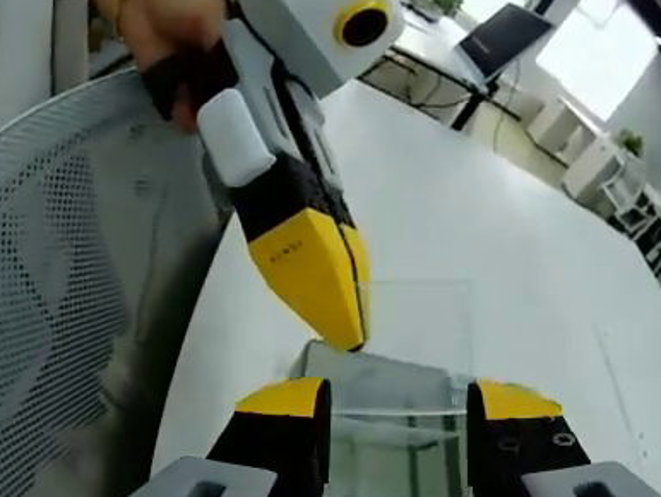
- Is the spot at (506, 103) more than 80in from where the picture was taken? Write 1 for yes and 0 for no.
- 1
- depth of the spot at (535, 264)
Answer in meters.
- 0.52m
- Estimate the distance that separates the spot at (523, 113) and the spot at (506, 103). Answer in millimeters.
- 298mm
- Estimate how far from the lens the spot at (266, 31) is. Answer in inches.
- 5in
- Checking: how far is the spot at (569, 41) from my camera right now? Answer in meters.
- 3.47m
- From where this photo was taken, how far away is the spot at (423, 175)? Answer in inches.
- 22in
